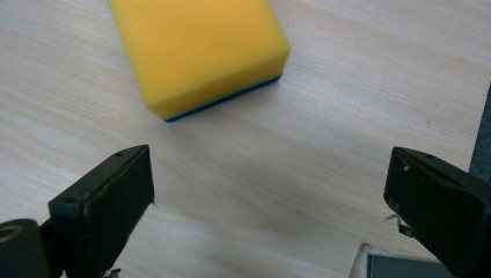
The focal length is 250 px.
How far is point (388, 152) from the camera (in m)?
0.14
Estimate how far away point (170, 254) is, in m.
0.13
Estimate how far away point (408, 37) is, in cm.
15.0
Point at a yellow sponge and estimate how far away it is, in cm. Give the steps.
Pixel: (206, 48)
Edge pixels: (131, 63), (273, 12)
Apparent size = √((273 - 131)² + (63 - 12)²) = 151 px
Actual size ≈ 6.8 cm
Depth = focal length × actual size / apparent size = 250 × 6.8 / 151 = 11.3 cm
